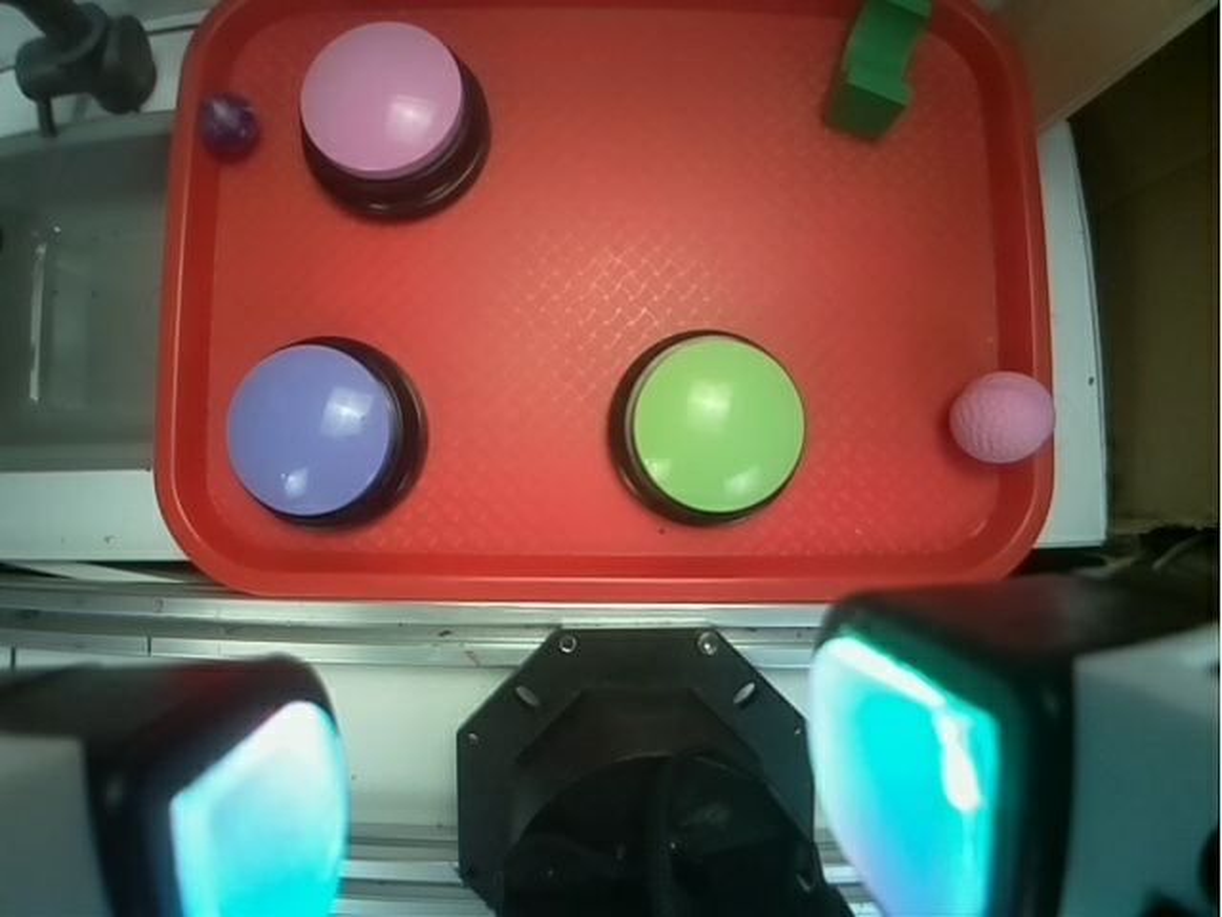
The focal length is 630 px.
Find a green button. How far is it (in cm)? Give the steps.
Location: (715, 409)
Edge pixels: (653, 362), (780, 489)
Size in pixels = sqrt((780 - 653)^2 + (489 - 362)^2) = 180 px
Real size ≈ 7.3 cm
Distance = focal length * real size / size in pixels = 630 * 7.3 / 180 = 25.6 cm
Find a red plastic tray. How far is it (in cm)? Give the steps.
Location: (669, 190)
Edge pixels: (165, 300), (1045, 300)
Size in pixels = 1045 - 165 = 880 px
Real size ≈ 40.1 cm
Distance = focal length * real size / size in pixels = 630 * 40.1 / 880 = 28.7 cm
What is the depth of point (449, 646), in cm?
28.2
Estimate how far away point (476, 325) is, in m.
0.29
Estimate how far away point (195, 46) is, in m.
0.28
